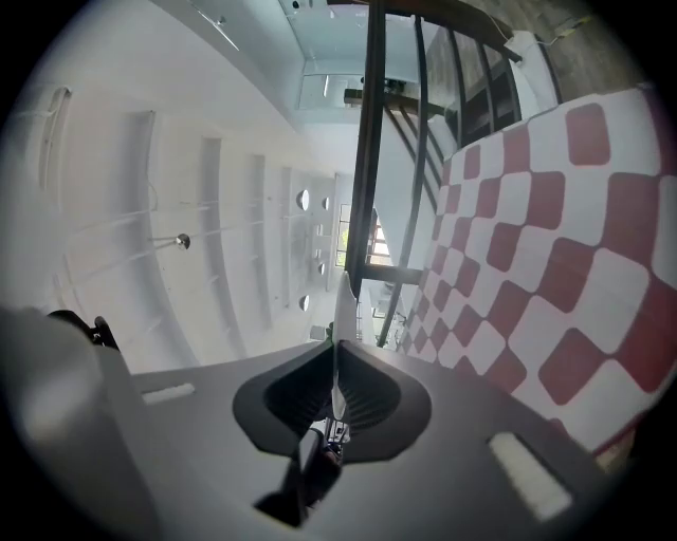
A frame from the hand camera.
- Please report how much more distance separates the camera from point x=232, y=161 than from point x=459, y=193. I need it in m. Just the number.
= 2.58
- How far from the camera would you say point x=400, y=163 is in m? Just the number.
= 1.81
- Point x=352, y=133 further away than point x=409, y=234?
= Yes.
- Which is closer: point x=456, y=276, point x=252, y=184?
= point x=456, y=276
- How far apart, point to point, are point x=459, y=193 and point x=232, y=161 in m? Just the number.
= 4.52
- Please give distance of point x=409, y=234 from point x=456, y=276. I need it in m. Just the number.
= 0.31
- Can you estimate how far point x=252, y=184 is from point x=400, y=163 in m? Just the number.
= 3.93
